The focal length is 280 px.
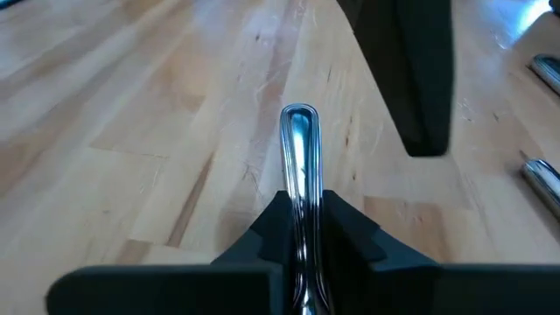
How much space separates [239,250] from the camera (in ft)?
0.205

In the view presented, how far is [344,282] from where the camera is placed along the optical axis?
75 mm

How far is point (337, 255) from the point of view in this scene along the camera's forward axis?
80mm

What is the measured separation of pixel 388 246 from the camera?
0.214 feet

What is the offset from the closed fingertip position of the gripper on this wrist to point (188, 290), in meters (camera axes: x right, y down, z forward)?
(-0.022, -0.003, -0.075)

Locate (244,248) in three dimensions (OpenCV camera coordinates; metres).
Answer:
(-0.008, 0.020, 0.064)

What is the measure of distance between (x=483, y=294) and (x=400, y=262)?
24mm

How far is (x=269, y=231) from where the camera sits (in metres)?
0.071

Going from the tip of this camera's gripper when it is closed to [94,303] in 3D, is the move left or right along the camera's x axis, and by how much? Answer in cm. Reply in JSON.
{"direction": "left", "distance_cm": 3.3}

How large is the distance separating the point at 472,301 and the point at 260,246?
0.134 ft

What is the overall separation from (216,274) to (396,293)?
3.4 centimetres

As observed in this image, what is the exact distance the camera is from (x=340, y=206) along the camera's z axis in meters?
0.090

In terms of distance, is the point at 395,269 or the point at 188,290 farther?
the point at 395,269

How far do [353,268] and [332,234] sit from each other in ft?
0.051

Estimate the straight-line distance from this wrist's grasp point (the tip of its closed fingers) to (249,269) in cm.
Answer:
7.6

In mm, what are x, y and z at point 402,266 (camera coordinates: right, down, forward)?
(25, 22, 57)

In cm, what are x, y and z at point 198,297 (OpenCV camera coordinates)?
(-1.0, 1.7, 3.4)

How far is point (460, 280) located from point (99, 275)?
4.4cm

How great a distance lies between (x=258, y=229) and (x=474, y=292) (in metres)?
0.048

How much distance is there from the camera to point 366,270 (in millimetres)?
62

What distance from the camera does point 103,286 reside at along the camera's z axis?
34 millimetres

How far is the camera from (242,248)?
64 millimetres
